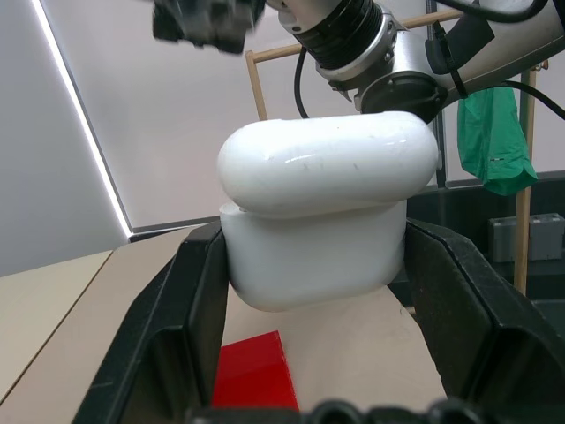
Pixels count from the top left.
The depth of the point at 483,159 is 0.831 m.
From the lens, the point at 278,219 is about 0.080 m away.
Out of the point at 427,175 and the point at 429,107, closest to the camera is the point at 427,175.
